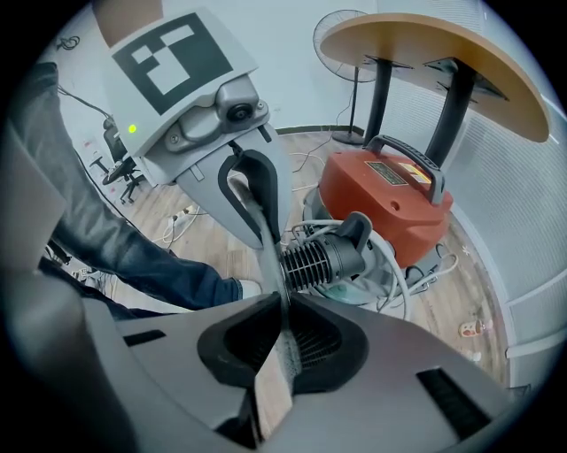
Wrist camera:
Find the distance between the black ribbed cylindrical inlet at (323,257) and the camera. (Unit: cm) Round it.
approximately 13 centimetres

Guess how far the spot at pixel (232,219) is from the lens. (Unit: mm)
approximately 109 millimetres

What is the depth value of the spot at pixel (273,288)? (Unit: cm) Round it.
approximately 12 centimetres

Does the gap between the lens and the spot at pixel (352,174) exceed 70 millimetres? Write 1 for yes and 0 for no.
1

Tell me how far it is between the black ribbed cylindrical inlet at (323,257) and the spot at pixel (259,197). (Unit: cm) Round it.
approximately 9 centimetres

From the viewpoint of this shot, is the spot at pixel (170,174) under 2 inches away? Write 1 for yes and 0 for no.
0

